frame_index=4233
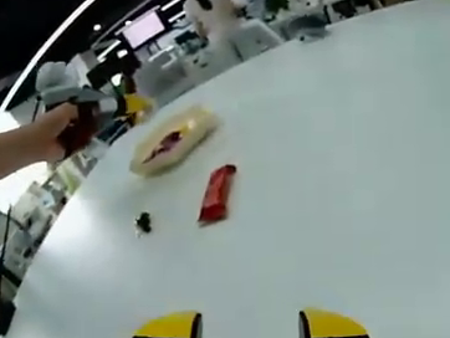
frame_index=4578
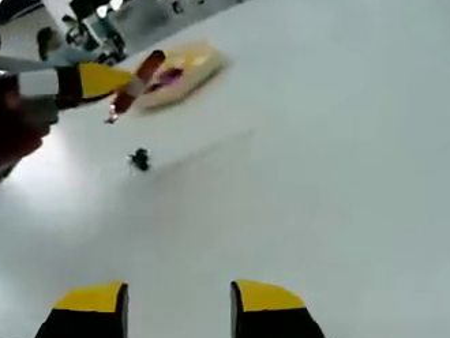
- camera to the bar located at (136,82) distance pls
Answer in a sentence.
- It's roughly 23.5 cm from the lens.
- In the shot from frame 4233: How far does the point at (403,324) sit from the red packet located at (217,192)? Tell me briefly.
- Around 26.6 cm, point to point.
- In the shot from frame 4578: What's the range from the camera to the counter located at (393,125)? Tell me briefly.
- 21.0 cm from the camera.
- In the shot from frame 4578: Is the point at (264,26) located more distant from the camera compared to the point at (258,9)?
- nope
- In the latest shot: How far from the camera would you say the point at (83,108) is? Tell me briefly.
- Approximately 78.1 cm.
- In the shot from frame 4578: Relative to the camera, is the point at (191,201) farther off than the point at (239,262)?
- yep
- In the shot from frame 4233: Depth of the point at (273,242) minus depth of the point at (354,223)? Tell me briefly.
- Roughly 3.4 cm farther from the camera.
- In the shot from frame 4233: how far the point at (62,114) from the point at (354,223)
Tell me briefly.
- Around 38.5 cm.
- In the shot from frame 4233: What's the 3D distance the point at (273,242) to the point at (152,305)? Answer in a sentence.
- They're about 14.7 cm apart.
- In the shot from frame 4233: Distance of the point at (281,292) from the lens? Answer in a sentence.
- Its depth is about 18.6 cm.
